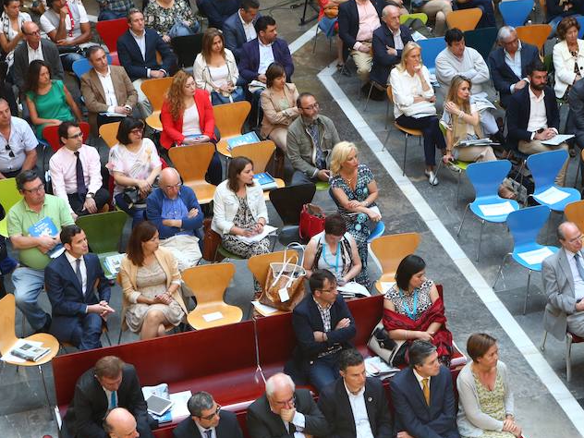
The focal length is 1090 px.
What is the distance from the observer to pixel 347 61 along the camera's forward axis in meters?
12.7

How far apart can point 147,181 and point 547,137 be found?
379cm

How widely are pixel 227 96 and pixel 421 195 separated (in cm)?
219

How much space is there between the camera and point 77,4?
1213 centimetres

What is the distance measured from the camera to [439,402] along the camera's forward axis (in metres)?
6.82

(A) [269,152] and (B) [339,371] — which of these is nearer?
(B) [339,371]

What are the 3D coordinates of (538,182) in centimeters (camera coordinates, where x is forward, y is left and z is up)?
(975, -223, 33)

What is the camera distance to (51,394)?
26.4ft

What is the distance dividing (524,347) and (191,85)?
390 cm

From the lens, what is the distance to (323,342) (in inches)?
291

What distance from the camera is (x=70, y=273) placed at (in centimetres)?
783

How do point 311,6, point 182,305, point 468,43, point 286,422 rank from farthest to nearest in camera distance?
point 311,6
point 468,43
point 182,305
point 286,422

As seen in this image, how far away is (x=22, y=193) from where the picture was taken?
846 cm

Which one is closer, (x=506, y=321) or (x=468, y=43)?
(x=506, y=321)

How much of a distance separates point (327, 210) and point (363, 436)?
12.2 feet

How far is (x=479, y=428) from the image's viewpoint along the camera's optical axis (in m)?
6.85

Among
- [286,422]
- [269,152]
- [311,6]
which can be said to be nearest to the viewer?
[286,422]

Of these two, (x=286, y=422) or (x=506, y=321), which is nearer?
(x=286, y=422)

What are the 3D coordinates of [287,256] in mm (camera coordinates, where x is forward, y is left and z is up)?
(8117, 31, -279)

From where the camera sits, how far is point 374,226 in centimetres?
906

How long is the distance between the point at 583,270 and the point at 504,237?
179 centimetres

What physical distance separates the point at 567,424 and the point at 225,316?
260cm

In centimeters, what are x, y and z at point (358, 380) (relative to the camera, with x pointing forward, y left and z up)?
(660, -40, -98)
